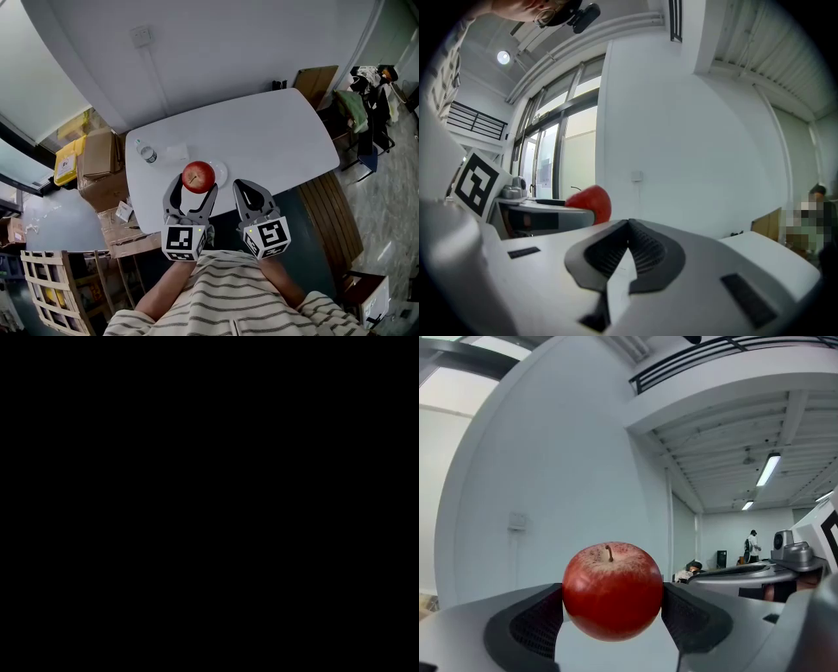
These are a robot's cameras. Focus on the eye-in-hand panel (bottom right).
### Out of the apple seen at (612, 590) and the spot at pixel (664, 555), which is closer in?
The apple seen at (612, 590).

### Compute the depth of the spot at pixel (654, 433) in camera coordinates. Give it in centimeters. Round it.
175 centimeters.

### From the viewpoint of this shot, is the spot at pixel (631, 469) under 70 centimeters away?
No.

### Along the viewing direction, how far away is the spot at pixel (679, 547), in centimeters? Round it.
291 centimeters.

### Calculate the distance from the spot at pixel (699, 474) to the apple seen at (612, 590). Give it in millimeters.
3205 millimeters.

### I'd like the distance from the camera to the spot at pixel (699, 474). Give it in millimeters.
2752 millimeters.

